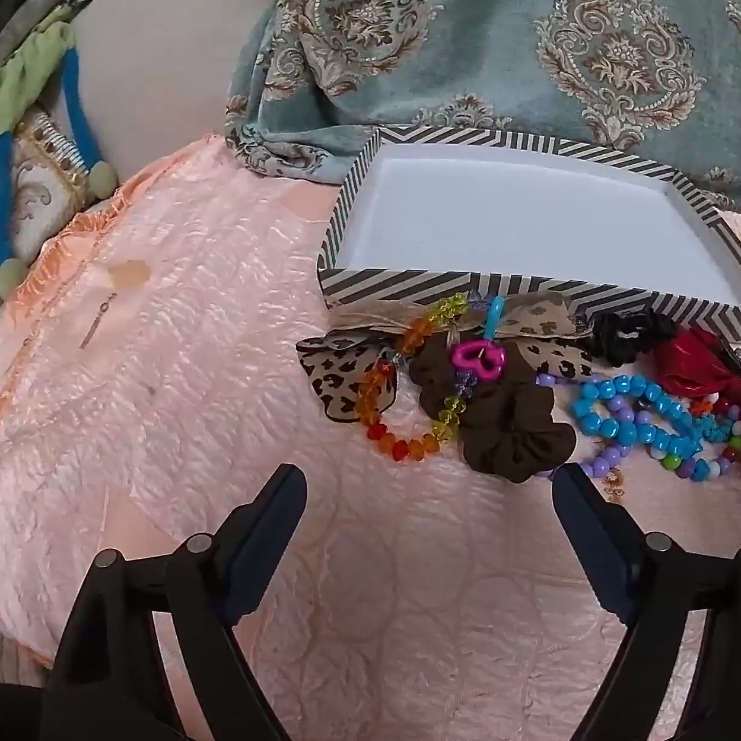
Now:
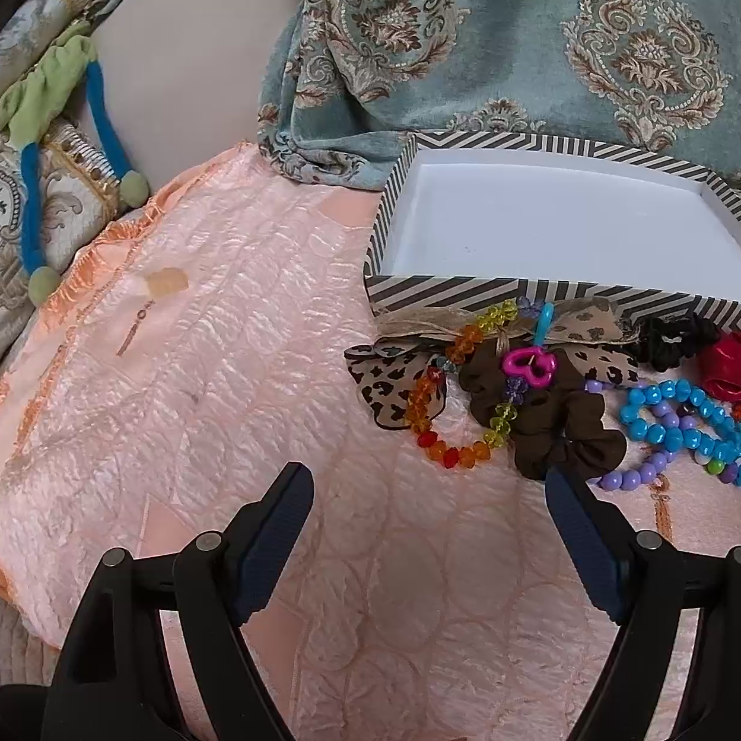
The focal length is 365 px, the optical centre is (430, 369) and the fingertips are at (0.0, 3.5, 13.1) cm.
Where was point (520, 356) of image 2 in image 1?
[469, 349]
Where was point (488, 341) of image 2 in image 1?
[438, 334]
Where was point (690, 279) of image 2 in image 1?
[649, 276]
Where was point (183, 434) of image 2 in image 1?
[140, 427]
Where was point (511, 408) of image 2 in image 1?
[459, 401]
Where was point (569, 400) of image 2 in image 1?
[517, 393]
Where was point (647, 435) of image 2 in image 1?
[600, 429]
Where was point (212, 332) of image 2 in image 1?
[170, 325]
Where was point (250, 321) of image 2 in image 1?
[207, 314]
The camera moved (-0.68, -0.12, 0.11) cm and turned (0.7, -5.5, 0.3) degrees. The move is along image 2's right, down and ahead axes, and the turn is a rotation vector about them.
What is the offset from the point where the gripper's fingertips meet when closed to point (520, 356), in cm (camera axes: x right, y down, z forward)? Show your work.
Match in image 1: (469, 349)
Lens distortion: too large to triangulate
Estimated depth ≈ 15.5 cm
Right of the camera = (x − centre x) × depth ÷ focal length = (520 − 430) × 15.5 ÷ 365 = 3.8 cm
Down from the camera = (y − centre y) × depth ÷ focal length = (356 − 369) × 15.5 ÷ 365 = -0.6 cm
Offset = (right, down, depth) − fingertips = (3.8, -0.6, 15.5) − (0.0, 3.5, 13.1) = (3.8, -4.1, 2.4) cm
Would closing now pinch that exact spot? no
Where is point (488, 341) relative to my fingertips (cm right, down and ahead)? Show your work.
Match in image 1: (438, 334)
Lens distortion: small
With the camera's turn undone = (438, 334) rotated by (-0.7, 5.5, -0.3) degrees = (473, 338)
Shift in x = 473 − 488 = -15 px
Pixels from centre = 473 − 430 = 43 px
Depth = (focal length × move right − pixels from centre × move ahead) ÷ shift = (365 × (-0.68) − 43 × 0.11) ÷ (-15) = (-248.2 − 4.73) ÷ (-15) = -252.93 ÷ (-15) = 16.9 cm
Right of the camera = (x − centre x) × depth ÷ focal length = (488 − 430) × 16.9 ÷ 365 = 2.7 cm
Down from the camera = (y − centre y) × depth ÷ focal length = (341 − 369) × 16.9 ÷ 365 = -1.3 cm
Offset = (right, down, depth) − fingertips = (2.7, -1.3, 16.9) − (0.0, 3.5, 13.1) = (2.7, -4.8, 3.8) cm
Would closing now pinch that exact spot? no
